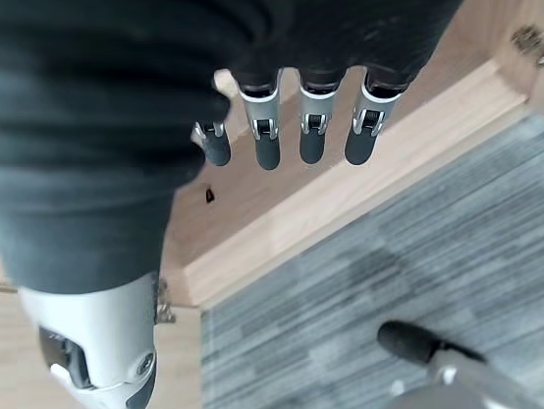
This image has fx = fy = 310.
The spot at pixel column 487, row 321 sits 549 millimeters from the camera.
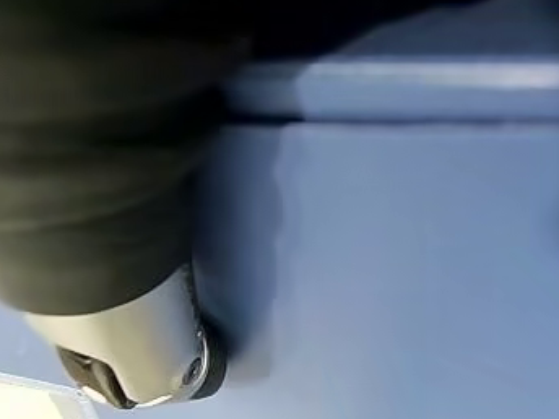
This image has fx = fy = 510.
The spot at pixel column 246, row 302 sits 105 millimeters from the camera.
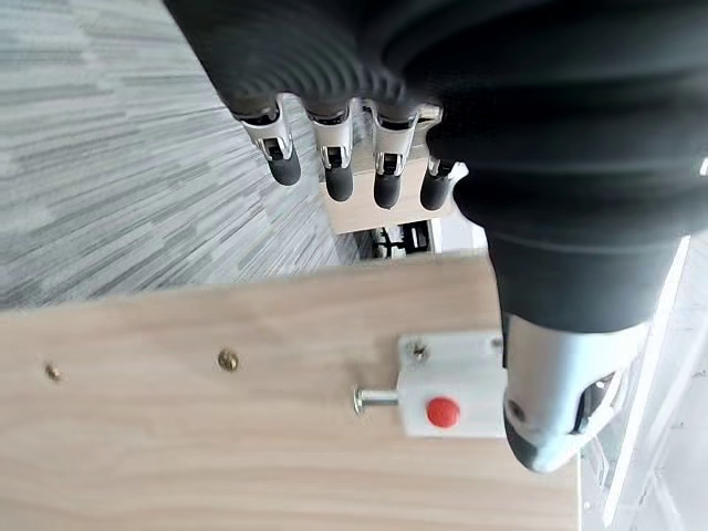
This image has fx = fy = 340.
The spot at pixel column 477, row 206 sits 67 millimeters from the camera.
